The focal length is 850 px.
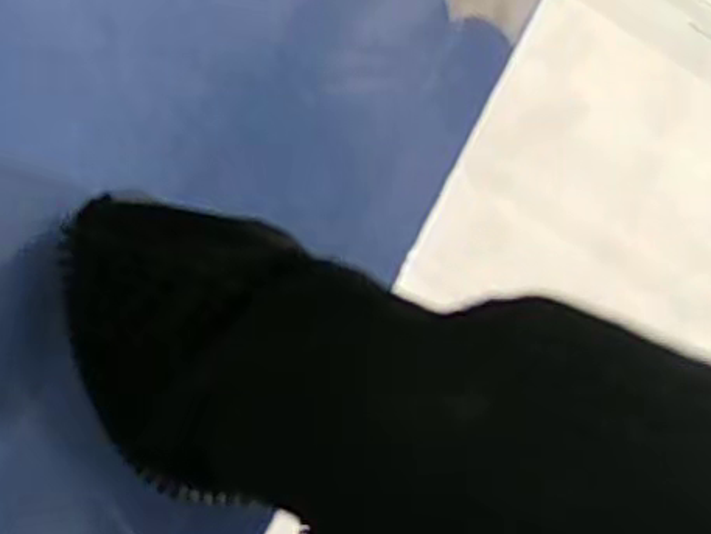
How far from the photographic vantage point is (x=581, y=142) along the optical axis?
0.60 m

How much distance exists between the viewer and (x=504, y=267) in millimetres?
548

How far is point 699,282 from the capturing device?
0.60 m

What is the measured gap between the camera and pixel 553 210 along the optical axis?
574mm

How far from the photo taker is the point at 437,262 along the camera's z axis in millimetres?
534

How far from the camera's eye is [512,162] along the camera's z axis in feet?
1.90

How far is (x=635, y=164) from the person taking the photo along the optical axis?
0.61m

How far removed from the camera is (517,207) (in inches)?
22.26

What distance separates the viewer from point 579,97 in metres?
0.62
